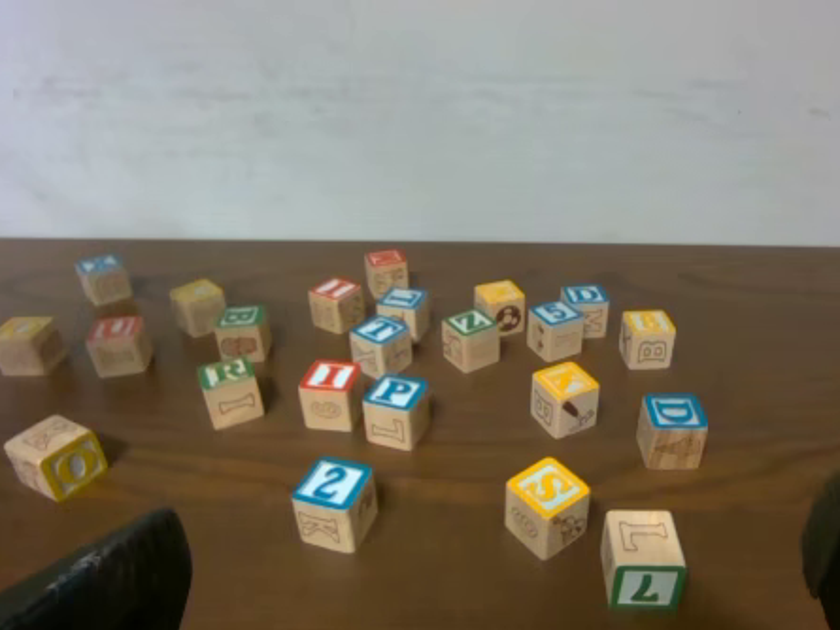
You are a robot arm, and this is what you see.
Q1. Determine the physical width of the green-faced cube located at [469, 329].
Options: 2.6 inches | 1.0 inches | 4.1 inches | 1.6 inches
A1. 1.6 inches

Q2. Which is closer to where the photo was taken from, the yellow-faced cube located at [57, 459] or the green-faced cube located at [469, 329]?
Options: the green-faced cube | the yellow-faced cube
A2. the yellow-faced cube

